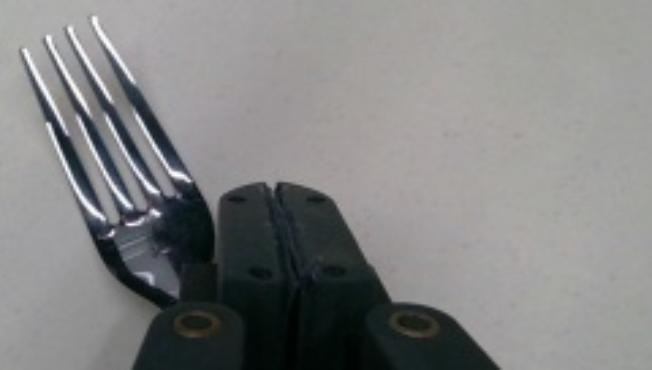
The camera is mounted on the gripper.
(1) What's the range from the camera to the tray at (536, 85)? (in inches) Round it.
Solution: 6 inches
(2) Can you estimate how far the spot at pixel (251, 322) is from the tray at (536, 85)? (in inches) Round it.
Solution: 4 inches
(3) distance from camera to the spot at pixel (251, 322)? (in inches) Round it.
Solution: 3 inches
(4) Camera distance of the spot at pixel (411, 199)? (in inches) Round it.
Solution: 5 inches
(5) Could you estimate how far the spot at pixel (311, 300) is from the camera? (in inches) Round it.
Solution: 3 inches
